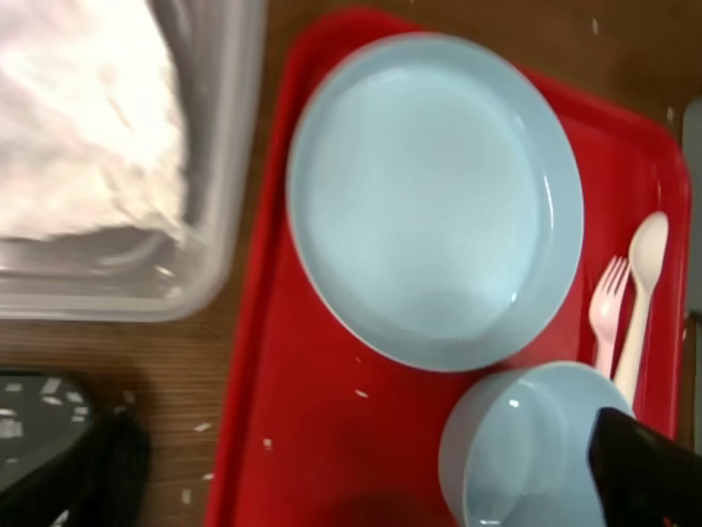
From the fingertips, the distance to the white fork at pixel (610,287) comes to 276 mm.
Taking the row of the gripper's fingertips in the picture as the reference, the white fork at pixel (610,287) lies above it.
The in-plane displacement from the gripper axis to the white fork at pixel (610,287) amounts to 162 mm to the right and 81 mm down.
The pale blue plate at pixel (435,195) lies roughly 201 mm from the fingertips.
